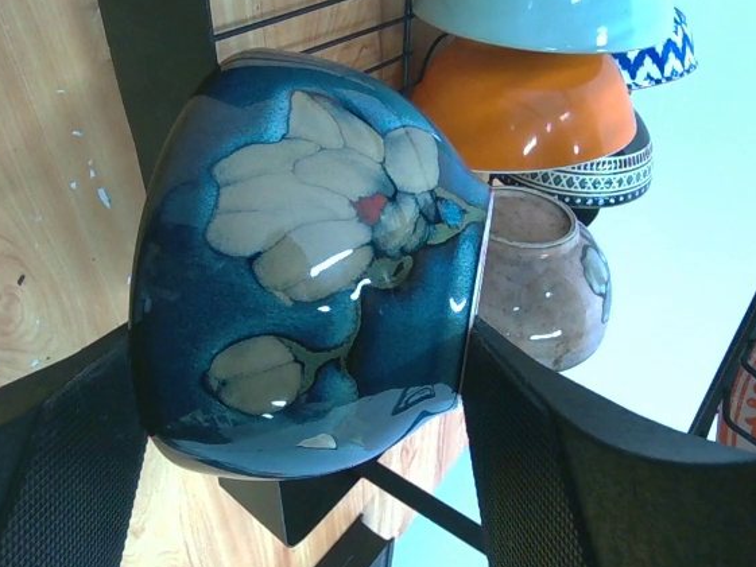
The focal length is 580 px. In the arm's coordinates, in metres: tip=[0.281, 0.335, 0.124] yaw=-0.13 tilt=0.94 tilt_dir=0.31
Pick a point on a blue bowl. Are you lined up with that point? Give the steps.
Blue bowl: at (311, 241)
Going straight down, the gripper lands at: (310, 324)
Error right in the image ≈ -0.015 m
Error up in the image ≈ 0.035 m
Image right, in the arm's axes = (cos(yaw), sin(yaw)) = (cos(-0.13), sin(-0.13)) = (0.992, -0.130)
Image up, in the arm's axes = (-sin(yaw), cos(yaw)) = (0.130, 0.992)
Move = error right · image right + error up · image up = -0.015 · (0.992, -0.130) + 0.035 · (0.130, 0.992) = (-0.010, 0.037) m
New position = tip + move = (0.281, 0.335) + (-0.010, 0.037) = (0.271, 0.372) m
Distance to move = √((-0.010)² + 0.037²) = 0.038 m
Lined up (within 0.02 m)? 0.038 ≥ 0.02, so no
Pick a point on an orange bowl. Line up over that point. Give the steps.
Orange bowl: at (530, 109)
Going straight down, the gripper lands at: (310, 324)
Error right in the image ≈ 0.163 m
Error up in the image ≈ 0.018 m
Image right, in the arm's axes = (cos(yaw), sin(yaw)) = (cos(-0.13), sin(-0.13)) = (0.992, -0.130)
Image up, in the arm's axes = (-sin(yaw), cos(yaw)) = (0.130, 0.992)
Move = error right · image right + error up · image up = 0.163 · (0.992, -0.130) + 0.018 · (0.130, 0.992) = (0.164, -0.003) m
New position = tip + move = (0.281, 0.335) + (0.164, -0.003) = (0.445, 0.332) m
Distance to move = √(0.164² + (-0.003)²) = 0.164 m
Already lined up (within 0.02 m)? 0.164 ≥ 0.02, so no
